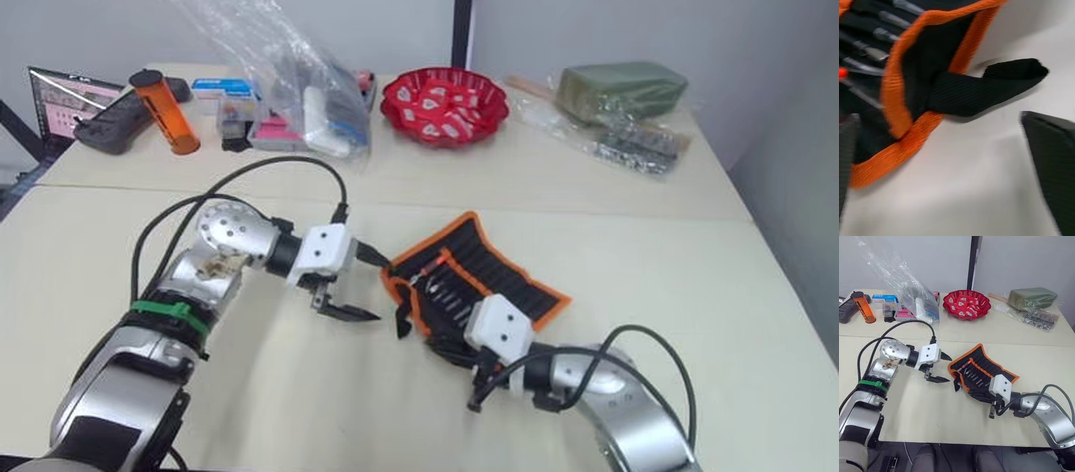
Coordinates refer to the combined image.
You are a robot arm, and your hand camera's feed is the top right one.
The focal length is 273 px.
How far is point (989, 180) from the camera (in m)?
0.108
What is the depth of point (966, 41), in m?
0.134
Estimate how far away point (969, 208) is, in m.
0.104
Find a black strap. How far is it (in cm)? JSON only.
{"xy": [986, 85], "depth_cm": 11.9}
